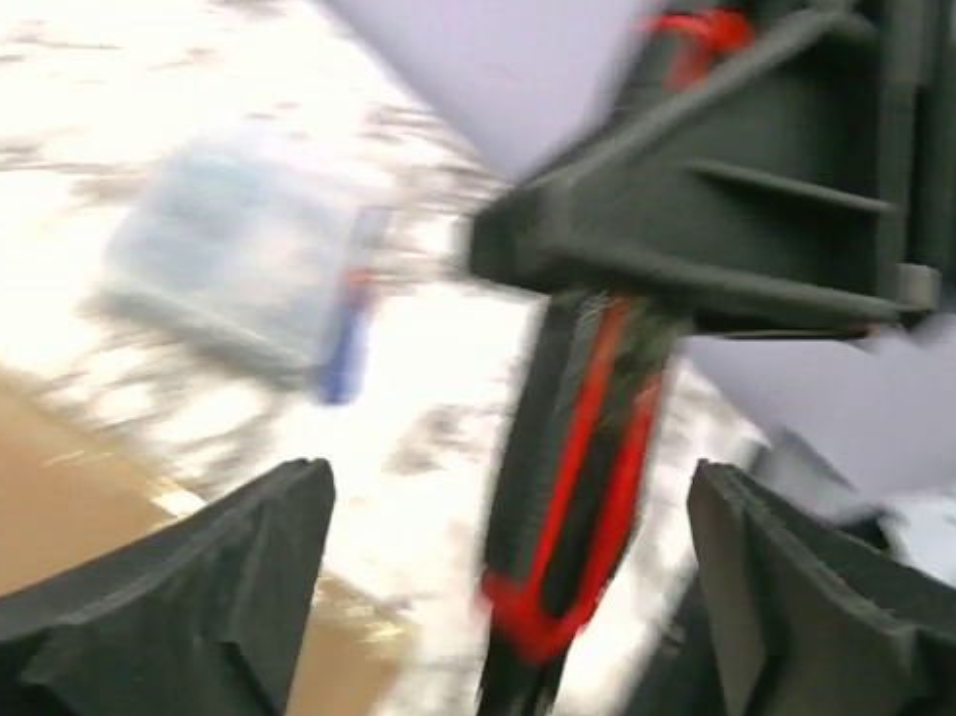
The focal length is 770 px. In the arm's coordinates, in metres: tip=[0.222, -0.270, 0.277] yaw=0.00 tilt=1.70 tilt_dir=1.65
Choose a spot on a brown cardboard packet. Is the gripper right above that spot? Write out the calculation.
Brown cardboard packet: at (22, 492)
Going straight down, the gripper lands at: (508, 480)
Error right in the picture ≈ -0.104 m
Error up in the picture ≈ 0.090 m
Picture right, in the arm's axes = (cos(yaw), sin(yaw)) = (cos(0.00), sin(0.00)) = (1.000, 0.000)
Picture up, in the arm's axes = (-sin(yaw), cos(yaw)) = (0.000, 1.000)
Move = error right * picture right + error up * picture up = -0.104 * (1.000, 0.000) + 0.090 * (0.000, 1.000) = (-0.104, 0.090) m
New position = tip + move = (0.222, -0.270) + (-0.104, 0.090) = (0.118, -0.180) m
Distance to move = sqrt((-0.104)^2 + 0.090^2) = 0.138 m
Lined up (within 0.02 m)? 0.138 >= 0.02, so no
